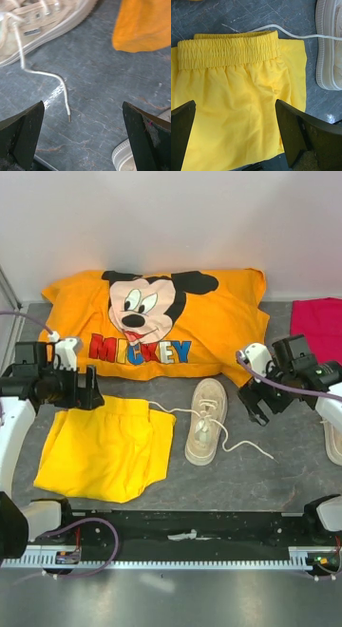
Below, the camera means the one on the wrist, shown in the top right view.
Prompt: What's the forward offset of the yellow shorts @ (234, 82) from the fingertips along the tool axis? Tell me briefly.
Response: The along-axis distance from the fingertips to the yellow shorts @ (234, 82) works out to 0.095 metres.

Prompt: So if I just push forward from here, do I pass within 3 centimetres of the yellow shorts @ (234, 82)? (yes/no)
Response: No.

